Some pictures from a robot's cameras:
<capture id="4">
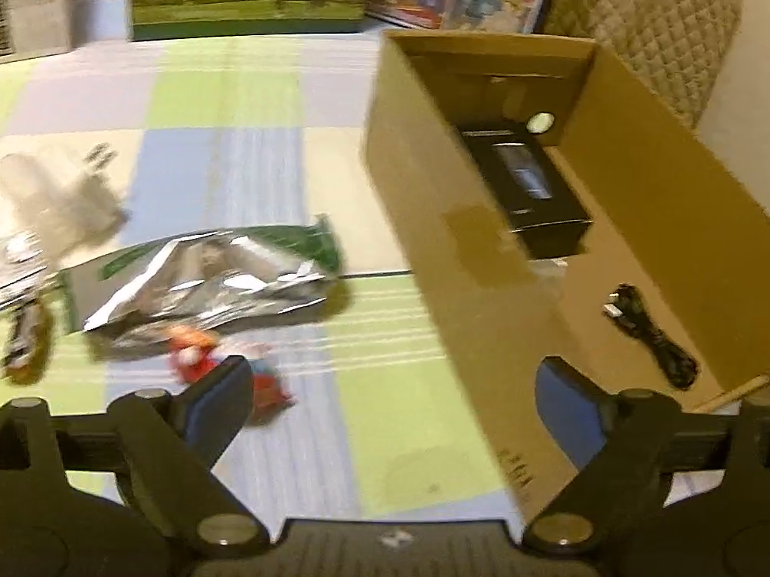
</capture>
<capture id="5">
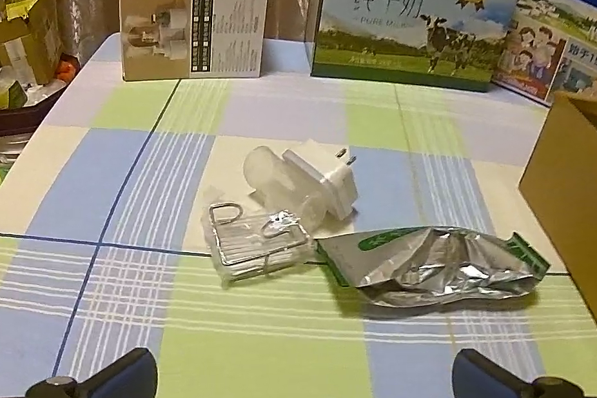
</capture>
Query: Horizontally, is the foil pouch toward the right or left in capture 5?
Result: Right.
